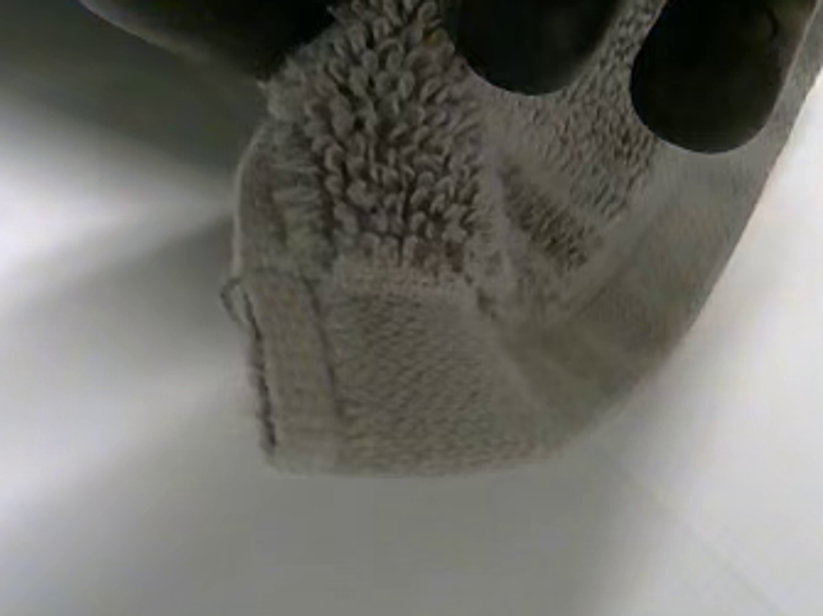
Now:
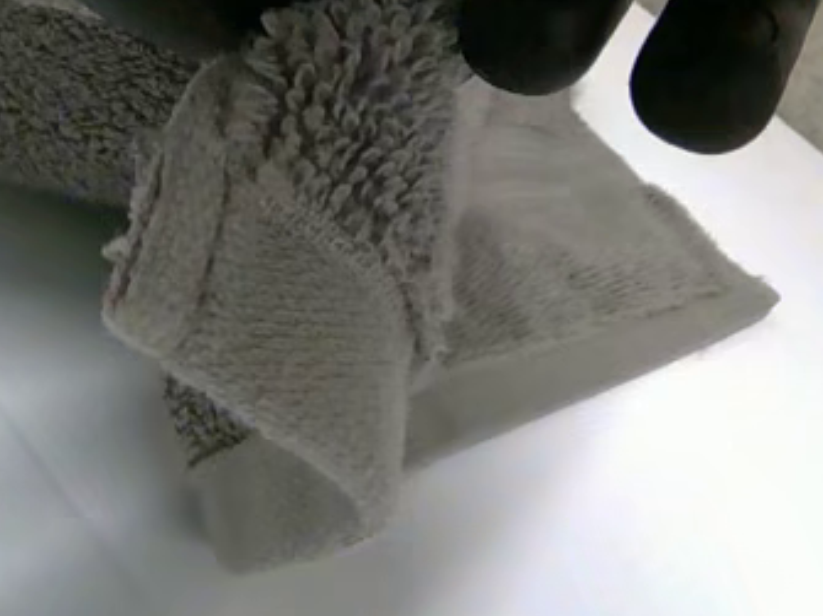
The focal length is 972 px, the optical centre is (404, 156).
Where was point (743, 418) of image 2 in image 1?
out of view
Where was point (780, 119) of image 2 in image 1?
out of view
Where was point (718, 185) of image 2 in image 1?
out of view
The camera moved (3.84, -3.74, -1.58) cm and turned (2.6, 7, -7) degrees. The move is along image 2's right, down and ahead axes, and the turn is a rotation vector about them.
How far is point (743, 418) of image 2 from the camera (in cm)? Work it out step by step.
Same point in image 1: out of view, so can't triangulate
Depth by eye ≈ 32.8 cm
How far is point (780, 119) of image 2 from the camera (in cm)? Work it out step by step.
Same point in image 1: out of view, so can't triangulate
Depth by eye ≈ 62.0 cm
